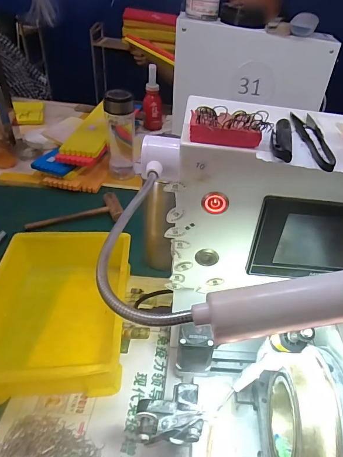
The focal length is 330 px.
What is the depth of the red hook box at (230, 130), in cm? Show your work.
Opposite edges: (189, 122), (270, 128)
Physical span ≈ 5.6 cm
Apparent span = sqrt((270 - 189)^2 + (128 - 122)^2) = 81 px
Distance from the camera = focal length * physical span / apparent span = 330 * 5.6 / 81 = 22.8 cm
